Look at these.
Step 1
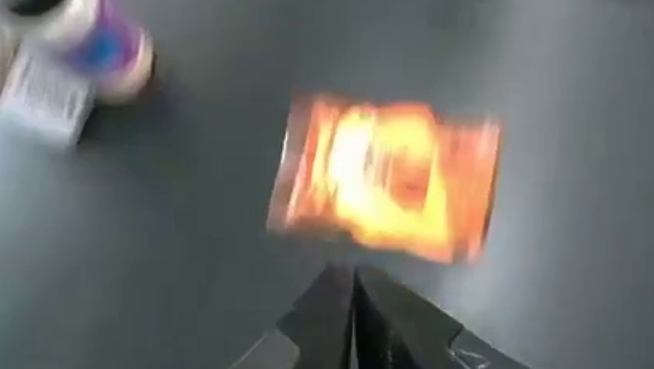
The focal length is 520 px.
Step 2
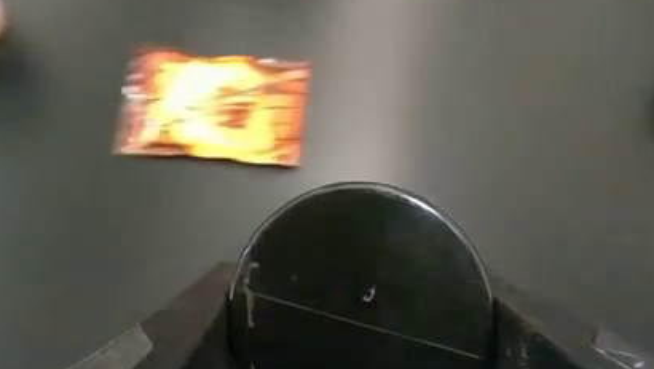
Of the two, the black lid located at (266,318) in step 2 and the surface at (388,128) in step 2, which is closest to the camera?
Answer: The black lid located at (266,318) in step 2.
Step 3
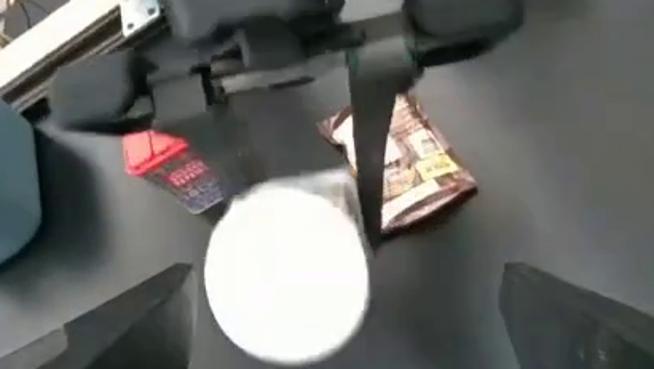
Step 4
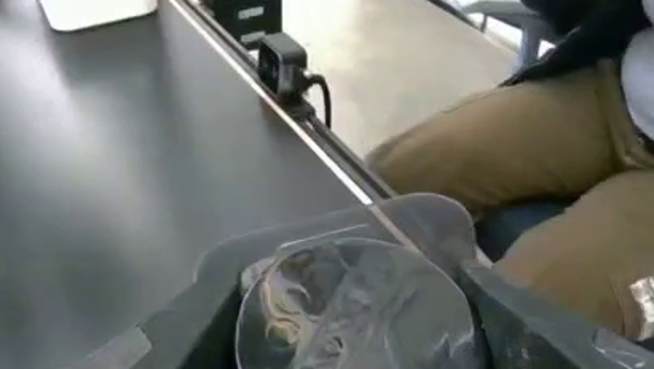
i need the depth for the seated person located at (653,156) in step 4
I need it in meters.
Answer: 0.726 meters.
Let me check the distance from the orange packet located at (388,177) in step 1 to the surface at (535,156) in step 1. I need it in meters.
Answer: 0.083 meters.
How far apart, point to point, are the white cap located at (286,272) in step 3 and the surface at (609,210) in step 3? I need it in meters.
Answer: 0.239 meters.
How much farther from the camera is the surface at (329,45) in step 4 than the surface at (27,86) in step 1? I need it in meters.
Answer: 2.021 meters.
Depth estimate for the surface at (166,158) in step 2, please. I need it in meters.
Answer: 0.344 meters.
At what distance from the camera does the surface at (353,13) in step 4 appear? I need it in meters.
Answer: 2.546 meters.
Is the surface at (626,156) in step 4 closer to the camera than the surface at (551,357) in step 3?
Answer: No.
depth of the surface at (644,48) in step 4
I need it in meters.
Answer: 0.709 meters.
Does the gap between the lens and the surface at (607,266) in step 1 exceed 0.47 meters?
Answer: No.
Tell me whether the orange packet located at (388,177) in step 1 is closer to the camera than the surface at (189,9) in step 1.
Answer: Yes.
